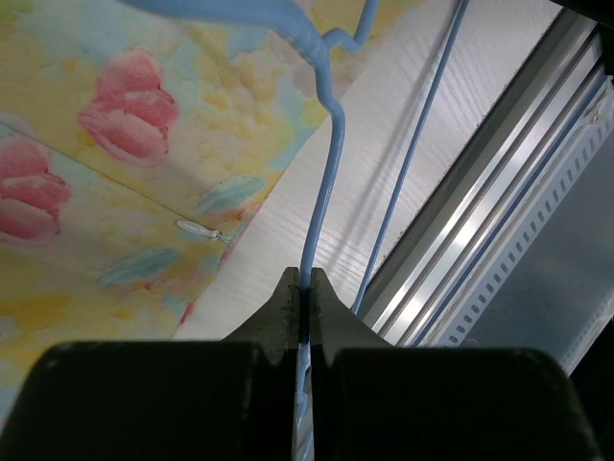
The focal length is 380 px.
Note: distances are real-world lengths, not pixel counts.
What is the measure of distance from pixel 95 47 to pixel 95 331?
102 mm

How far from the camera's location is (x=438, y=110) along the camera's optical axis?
210mm

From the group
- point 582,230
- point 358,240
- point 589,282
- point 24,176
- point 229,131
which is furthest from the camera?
point 589,282

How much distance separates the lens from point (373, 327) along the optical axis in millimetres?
254

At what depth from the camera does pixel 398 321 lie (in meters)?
0.27

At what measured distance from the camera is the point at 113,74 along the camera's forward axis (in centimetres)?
11.7

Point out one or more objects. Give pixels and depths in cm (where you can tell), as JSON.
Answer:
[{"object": "wire", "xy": [326, 183]}, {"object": "skirt", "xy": [116, 143], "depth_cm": 12.4}]

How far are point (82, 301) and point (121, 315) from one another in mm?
16

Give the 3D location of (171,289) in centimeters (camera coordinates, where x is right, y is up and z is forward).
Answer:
(-5.8, -2.4, 15.6)

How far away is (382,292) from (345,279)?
0.126 feet

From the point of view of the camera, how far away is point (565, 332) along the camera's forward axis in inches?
20.74

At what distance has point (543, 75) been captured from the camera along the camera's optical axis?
0.26m

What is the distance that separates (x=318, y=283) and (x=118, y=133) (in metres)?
0.08

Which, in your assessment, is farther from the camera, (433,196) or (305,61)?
(433,196)

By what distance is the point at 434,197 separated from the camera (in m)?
0.24

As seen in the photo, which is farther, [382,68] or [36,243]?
[382,68]

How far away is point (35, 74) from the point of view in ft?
0.35

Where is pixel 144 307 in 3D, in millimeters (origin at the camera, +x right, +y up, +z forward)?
(-68, -32, 153)
